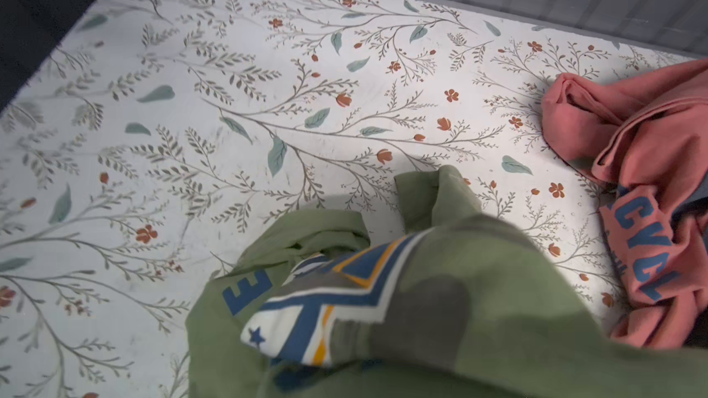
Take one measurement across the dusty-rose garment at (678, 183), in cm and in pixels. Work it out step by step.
Physical size ≈ 21.8 cm
Opposite edges: (661, 69), (699, 313)
Apparent size = sqrt((699 - 661)^2 + (313 - 69)^2) = 247 px
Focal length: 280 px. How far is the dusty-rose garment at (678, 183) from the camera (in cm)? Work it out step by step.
Depth = focal length * physical size / apparent size = 280 * 21.8 / 247 = 24.7 cm
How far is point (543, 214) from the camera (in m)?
0.259
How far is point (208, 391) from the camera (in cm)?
15.4
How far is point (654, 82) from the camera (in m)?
0.273
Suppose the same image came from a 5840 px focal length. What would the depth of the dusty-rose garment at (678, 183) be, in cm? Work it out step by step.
Depth = focal length * physical size / apparent size = 5840 * 21.8 / 247 = 515.4 cm
